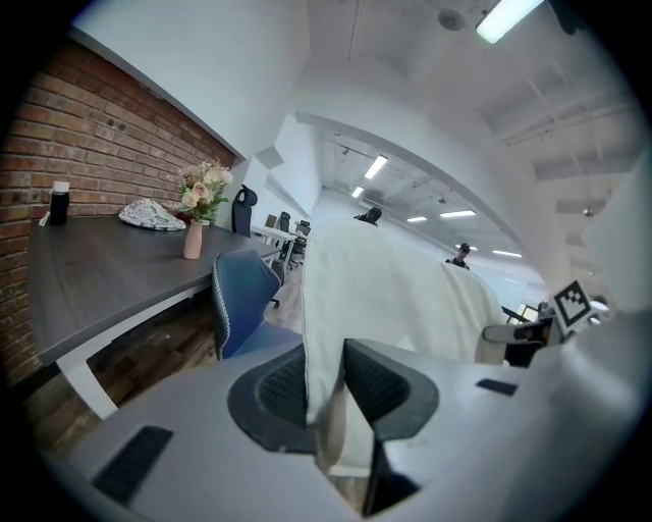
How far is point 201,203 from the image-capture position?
0.355 metres

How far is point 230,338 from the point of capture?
480 millimetres

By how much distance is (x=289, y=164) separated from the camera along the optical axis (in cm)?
228.2

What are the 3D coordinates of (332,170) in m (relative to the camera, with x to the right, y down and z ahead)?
(0.110, -3.145, 4.783)

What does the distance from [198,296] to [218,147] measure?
4.631 feet

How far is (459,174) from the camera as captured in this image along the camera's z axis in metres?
1.343

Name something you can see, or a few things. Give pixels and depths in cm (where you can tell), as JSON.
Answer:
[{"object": "cushion", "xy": [388, 291]}, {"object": "chair", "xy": [235, 305], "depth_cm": 49.1}]

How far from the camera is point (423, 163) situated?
4.607 ft

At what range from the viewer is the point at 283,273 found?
1.624 meters

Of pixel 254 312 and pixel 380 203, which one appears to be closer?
pixel 254 312

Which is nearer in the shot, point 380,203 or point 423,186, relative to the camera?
point 423,186

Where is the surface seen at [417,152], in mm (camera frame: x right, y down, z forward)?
(946, -1194, 1315)

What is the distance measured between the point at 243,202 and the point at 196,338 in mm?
1159

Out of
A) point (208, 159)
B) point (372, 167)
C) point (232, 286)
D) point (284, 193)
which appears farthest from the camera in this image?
point (372, 167)

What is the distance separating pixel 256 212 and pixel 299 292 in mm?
1389

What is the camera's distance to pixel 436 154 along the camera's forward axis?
1.310 m

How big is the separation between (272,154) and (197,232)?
1.380m

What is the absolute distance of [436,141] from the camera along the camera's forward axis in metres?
1.276
